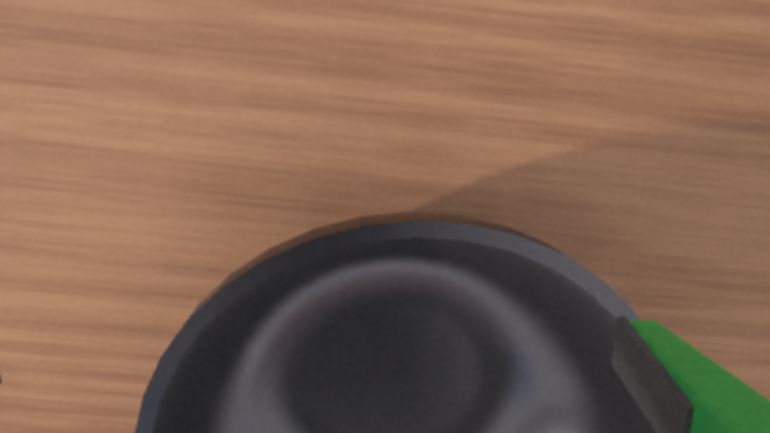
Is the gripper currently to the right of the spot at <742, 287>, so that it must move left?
No.
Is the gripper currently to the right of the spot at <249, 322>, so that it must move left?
Yes.
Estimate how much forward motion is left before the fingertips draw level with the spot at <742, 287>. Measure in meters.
Approximately 0.053m.
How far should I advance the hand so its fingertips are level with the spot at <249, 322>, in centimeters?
Approximately 4.4cm.
